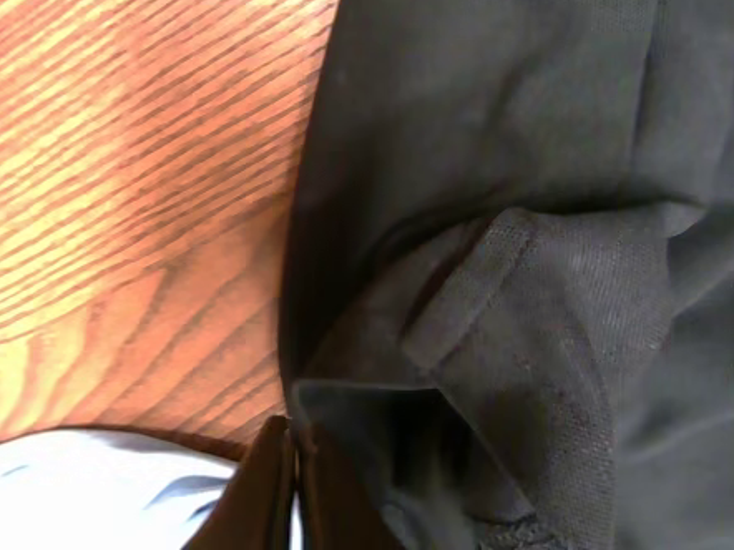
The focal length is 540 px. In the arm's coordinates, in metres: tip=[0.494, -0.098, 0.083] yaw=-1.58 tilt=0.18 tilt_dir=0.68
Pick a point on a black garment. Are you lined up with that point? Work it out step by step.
Black garment: at (555, 306)
Where the gripper would land: (327, 277)
Error right in the picture ~ 0.051 m
Error up in the picture ~ 0.017 m, ignoring height (the point only appears below the landing spot because of the viewpoint)
Picture right, in the arm's axes = (cos(yaw), sin(yaw)) = (cos(-1.58), sin(-1.58)) = (-0.009, -1.000)
Picture up, in the arm's axes = (-sin(yaw), cos(yaw)) = (1.000, -0.009)
Move = error right * picture right + error up * picture up = 0.051 * (-0.009, -1.000) + 0.017 * (1.000, -0.009) = (0.017, -0.051) m
New position = tip + move = (0.494, -0.098) + (0.017, -0.051) = (0.511, -0.149) m
Distance to move = sqrt(0.017**2 + (-0.051)**2) = 0.054 m
Lined up (within 0.02 m)? 0.054 >= 0.02, so no
